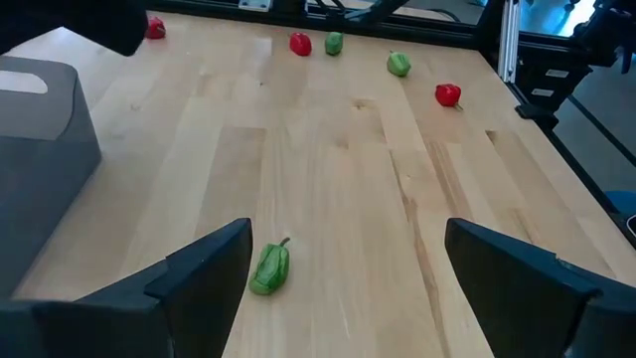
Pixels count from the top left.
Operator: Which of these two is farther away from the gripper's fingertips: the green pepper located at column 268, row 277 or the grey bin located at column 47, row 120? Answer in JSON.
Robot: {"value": "grey bin"}
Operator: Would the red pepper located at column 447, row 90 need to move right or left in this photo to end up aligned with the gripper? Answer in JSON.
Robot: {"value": "left"}
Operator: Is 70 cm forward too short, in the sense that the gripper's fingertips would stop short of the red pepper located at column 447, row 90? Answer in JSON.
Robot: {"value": false}
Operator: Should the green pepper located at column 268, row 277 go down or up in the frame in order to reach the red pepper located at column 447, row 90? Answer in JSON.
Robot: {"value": "up"}
